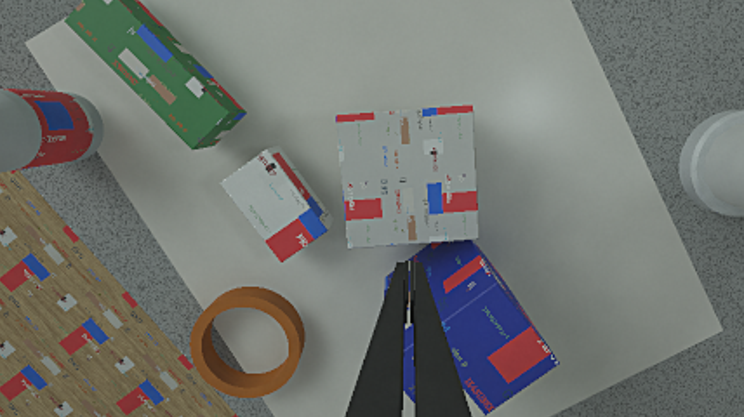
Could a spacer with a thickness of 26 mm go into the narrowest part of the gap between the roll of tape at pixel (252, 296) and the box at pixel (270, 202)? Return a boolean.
true
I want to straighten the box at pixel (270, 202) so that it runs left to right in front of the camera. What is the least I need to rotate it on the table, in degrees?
55
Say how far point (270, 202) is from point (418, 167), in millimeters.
129
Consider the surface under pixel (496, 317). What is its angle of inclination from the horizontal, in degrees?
0
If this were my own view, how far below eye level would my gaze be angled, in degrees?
79
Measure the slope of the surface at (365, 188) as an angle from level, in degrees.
0
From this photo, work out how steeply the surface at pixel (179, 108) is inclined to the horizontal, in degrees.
0
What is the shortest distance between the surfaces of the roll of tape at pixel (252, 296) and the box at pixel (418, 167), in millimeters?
99
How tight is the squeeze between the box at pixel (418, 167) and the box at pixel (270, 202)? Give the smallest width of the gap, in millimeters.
21
